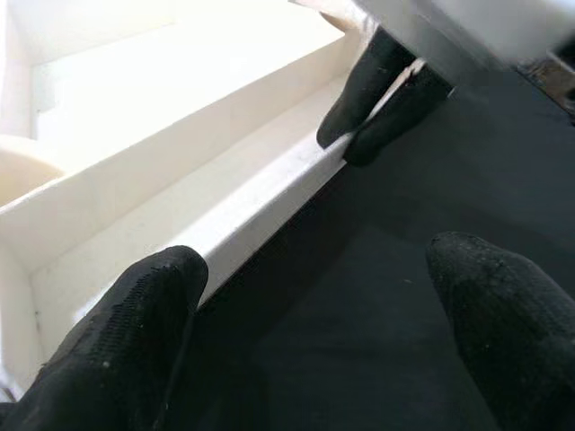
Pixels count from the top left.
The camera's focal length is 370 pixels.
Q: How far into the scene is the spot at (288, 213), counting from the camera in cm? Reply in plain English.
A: Approximately 18.9 cm.
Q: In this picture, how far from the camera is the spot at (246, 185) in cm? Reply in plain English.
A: 20.9 cm or so.
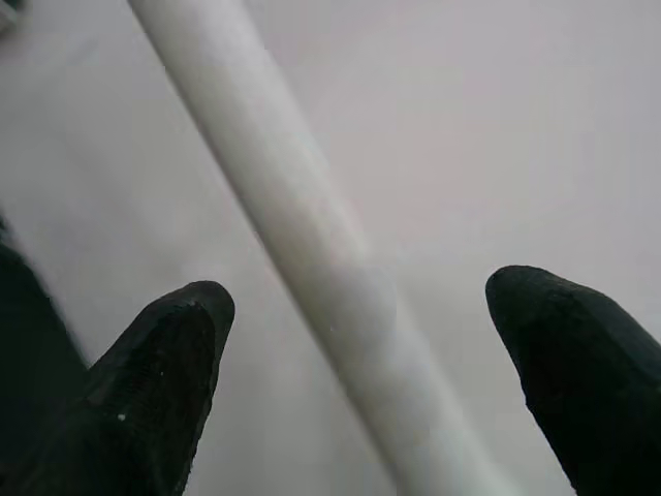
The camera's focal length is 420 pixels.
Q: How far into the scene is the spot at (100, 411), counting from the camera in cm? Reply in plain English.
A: Approximately 5.8 cm.
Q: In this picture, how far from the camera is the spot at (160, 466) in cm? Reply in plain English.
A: 6.3 cm or so.
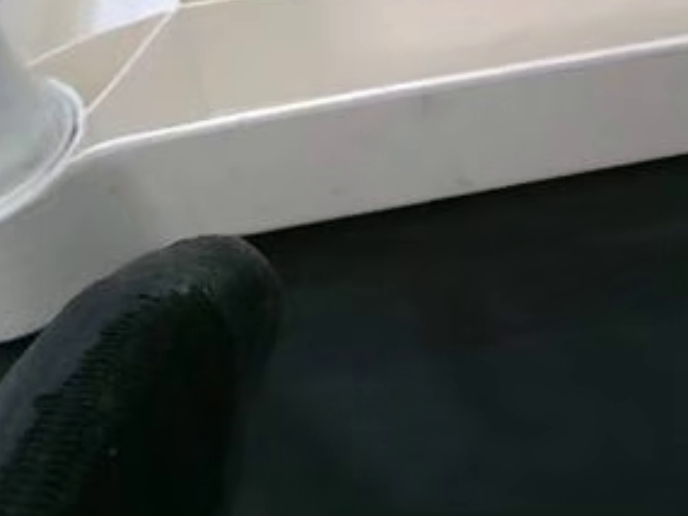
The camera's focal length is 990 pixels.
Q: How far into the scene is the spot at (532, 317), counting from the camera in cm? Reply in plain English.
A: Approximately 18.9 cm.
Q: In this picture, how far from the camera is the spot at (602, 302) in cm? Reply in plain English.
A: 18.8 cm or so.
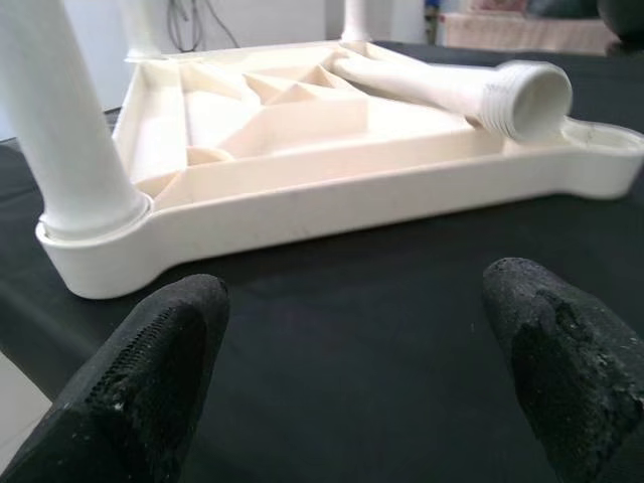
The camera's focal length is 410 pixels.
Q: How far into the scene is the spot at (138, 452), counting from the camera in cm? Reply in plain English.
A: Approximately 6.1 cm.
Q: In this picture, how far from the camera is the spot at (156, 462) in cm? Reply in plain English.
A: 6.6 cm or so.
